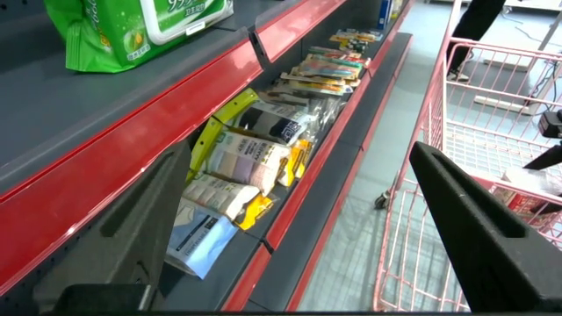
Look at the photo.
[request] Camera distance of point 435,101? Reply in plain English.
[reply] Point 435,101 appears at a camera distance of 70.7 cm.
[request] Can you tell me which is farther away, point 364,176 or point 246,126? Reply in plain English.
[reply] Comparing how far point 364,176 and point 246,126 are from the camera, the farther is point 364,176.
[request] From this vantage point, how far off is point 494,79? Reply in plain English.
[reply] The image puts point 494,79 at a depth of 201.0 cm.
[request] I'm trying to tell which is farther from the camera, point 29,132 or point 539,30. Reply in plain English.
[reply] Depth comparison of point 29,132 and point 539,30: the farther is point 539,30.
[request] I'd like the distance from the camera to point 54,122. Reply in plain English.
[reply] From the viewpoint of this photo, point 54,122 is 20.1 cm away.
